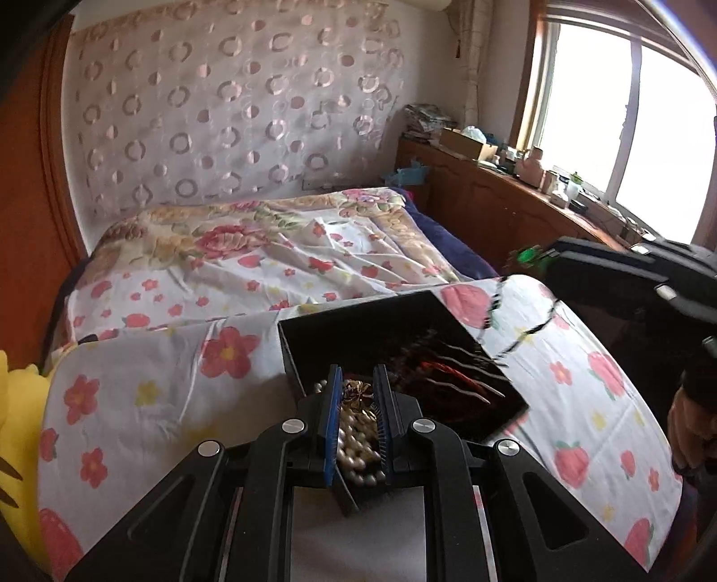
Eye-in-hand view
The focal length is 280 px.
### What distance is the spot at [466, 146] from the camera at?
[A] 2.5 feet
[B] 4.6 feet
[B] 4.6 feet

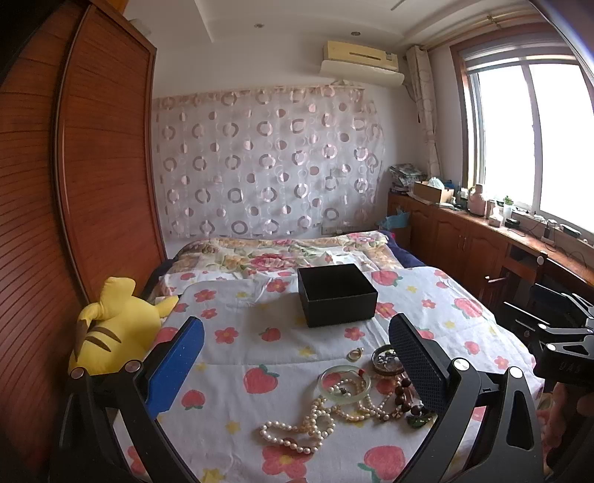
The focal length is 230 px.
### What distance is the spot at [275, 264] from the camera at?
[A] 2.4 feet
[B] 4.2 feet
[B] 4.2 feet

